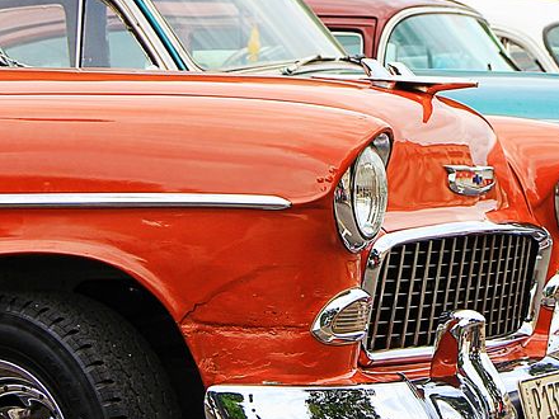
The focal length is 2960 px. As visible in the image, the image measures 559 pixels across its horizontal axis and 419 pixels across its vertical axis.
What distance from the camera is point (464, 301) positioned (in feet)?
24.9

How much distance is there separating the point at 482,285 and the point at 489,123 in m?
0.99

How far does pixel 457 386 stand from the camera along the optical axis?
7.07 m

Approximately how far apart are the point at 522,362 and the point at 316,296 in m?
1.38

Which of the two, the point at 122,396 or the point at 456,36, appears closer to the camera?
the point at 122,396

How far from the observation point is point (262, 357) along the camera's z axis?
21.4 ft

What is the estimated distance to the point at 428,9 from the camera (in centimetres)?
1509

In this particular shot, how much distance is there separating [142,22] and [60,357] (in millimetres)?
4601

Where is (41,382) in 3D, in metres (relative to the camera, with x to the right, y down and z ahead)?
(-0.54, 0.39, 6.68)

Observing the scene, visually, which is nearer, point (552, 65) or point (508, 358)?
point (508, 358)

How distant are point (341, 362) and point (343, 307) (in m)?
0.14

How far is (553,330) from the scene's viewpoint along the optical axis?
8.31 meters

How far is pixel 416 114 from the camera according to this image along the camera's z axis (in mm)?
7540

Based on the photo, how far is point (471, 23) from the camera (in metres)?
15.5

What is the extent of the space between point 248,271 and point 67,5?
4.83 m

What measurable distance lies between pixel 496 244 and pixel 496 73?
20.6 ft

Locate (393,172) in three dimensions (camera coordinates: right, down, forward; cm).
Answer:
(27, -9, 713)

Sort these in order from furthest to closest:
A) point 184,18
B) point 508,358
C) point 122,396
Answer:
1. point 184,18
2. point 508,358
3. point 122,396

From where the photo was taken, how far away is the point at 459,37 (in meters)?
15.1

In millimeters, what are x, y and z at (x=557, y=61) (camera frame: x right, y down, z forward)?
(1590, -848, 16947)

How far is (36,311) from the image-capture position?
21.9ft

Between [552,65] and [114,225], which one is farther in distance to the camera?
[552,65]

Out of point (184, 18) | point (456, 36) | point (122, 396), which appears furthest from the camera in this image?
point (456, 36)
